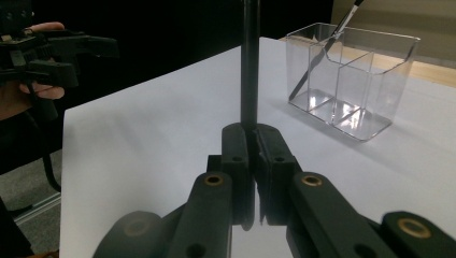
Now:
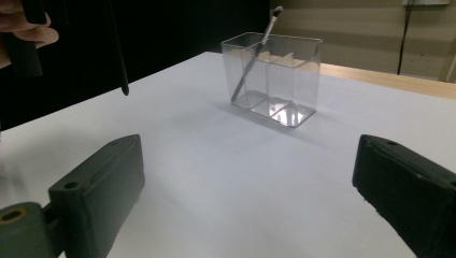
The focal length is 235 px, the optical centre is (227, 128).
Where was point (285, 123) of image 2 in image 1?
[352, 134]
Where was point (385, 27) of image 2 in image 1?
out of view
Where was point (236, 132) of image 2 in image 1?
[292, 138]
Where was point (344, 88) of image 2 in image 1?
[432, 96]
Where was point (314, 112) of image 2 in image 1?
[390, 124]
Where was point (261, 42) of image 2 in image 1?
[334, 36]
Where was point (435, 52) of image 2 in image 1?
out of view
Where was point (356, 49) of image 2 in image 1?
[440, 36]
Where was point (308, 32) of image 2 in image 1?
[379, 14]
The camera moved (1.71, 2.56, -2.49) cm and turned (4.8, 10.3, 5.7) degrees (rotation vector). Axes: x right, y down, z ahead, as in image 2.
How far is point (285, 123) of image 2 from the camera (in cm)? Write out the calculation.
Match in image 1: (352, 134)
Lens distortion: small
Corrected for the turn = (352, 134) rotated by (-4.8, -10.3, -5.7) degrees = (303, 143)
Parallax in y = 143 - 123 = 20 px
Pixels from centre = 143 - 128 = 15 px
Depth = (focal length * move down - pixels from centre * move ahead) / parallax = (235 * 2.56 - 15 * (-2.49)) / 20 = (601.6 - (-37.35)) / 20 = 638.95 / 20 = 31.9 cm
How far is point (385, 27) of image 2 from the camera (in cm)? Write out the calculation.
Match in image 1: out of view, so can't triangulate
Estimated depth: about 119.7 cm
